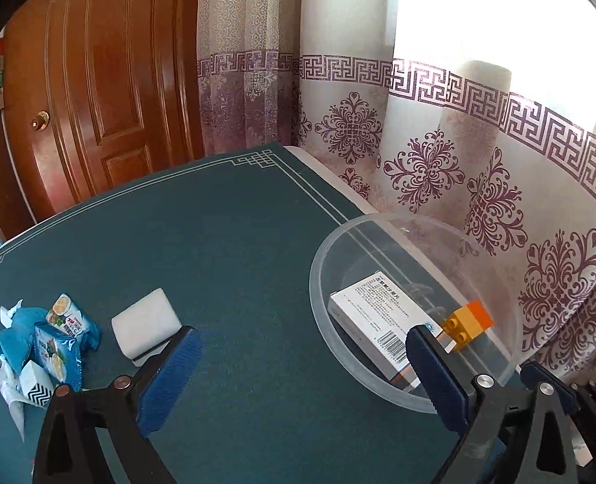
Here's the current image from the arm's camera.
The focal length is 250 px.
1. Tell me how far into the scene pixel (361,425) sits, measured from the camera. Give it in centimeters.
14.8 centimeters
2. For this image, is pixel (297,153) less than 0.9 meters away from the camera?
yep
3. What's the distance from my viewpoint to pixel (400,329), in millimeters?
179 millimeters
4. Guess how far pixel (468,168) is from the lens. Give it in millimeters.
286 millimeters
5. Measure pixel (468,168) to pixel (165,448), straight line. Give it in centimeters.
45.9 centimeters
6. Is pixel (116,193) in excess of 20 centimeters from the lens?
yep
